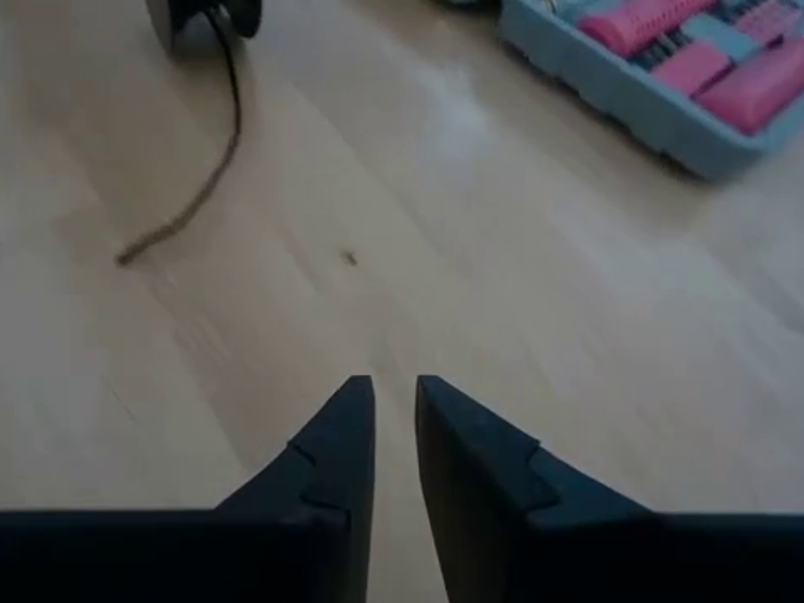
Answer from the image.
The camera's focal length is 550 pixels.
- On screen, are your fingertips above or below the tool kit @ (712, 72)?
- Below.
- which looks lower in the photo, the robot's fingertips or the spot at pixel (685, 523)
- The spot at pixel (685, 523).
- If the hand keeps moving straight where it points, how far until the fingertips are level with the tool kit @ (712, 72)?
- 14.0 cm.
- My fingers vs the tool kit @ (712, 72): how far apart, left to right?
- Right by 13.7 cm.
